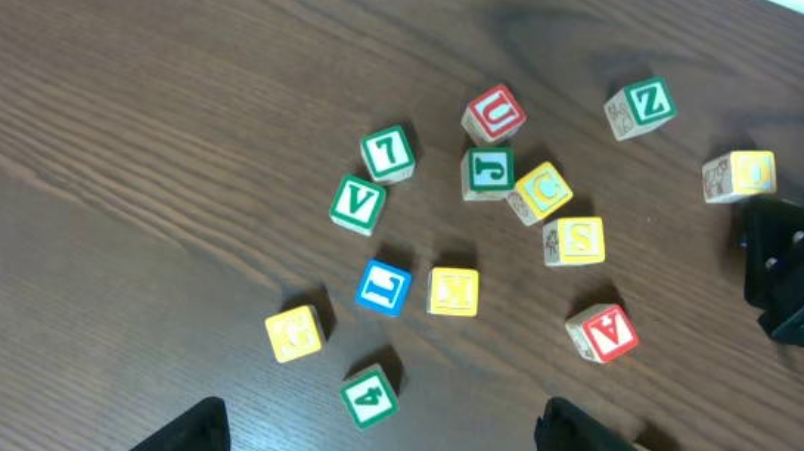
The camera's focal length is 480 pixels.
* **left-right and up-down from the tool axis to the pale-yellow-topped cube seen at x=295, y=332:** left by 5.4cm, down by 10.8cm
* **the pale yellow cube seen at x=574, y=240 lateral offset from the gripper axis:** right by 12.9cm
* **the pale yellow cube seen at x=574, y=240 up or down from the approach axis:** down
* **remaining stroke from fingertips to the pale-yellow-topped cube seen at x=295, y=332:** 18.6cm
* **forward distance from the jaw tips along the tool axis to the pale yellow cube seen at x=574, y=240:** 21.9cm
